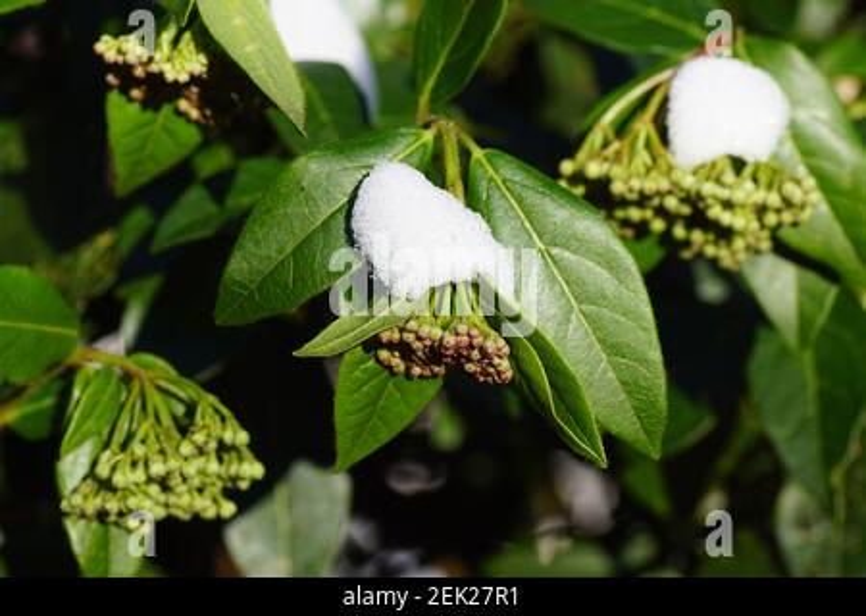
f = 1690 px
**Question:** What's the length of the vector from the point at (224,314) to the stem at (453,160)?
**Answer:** 5.1 cm.

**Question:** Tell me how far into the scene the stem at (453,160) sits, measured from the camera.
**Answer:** 31.5 cm.

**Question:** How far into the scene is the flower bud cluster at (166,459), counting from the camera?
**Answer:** 32.6 cm.

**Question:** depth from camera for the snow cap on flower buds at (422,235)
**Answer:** 30.2 cm.

